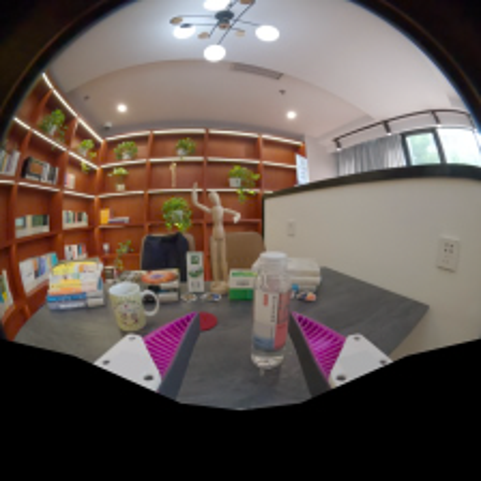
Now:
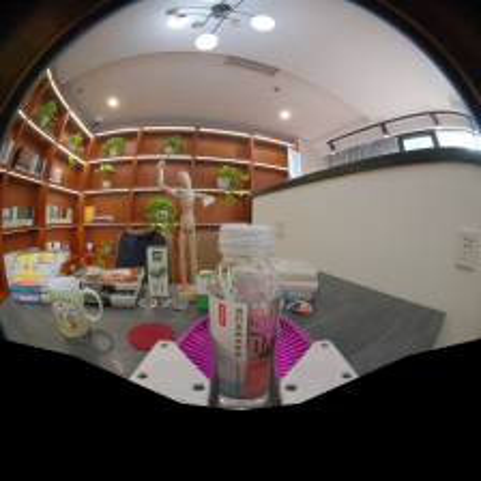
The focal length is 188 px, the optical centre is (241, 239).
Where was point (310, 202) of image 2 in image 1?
[316, 207]
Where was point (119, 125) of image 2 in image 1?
[129, 129]
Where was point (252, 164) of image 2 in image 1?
[262, 163]
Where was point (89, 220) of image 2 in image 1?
[104, 222]
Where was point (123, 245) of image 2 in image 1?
[149, 248]
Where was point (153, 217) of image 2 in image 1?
[169, 218]
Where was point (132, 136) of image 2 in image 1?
[143, 140]
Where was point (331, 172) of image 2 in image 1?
[335, 181]
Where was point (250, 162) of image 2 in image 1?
[259, 161]
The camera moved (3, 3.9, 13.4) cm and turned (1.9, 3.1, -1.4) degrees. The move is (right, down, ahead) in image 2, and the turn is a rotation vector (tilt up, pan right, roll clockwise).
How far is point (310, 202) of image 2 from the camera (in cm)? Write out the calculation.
Same point in image 1: (316, 207)
Lens distortion: too large to triangulate
Estimated depth: about 80.1 cm
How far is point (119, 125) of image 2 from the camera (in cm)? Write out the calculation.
Same point in image 1: (129, 129)
Lens distortion: too large to triangulate
Estimated depth: about 180.6 cm
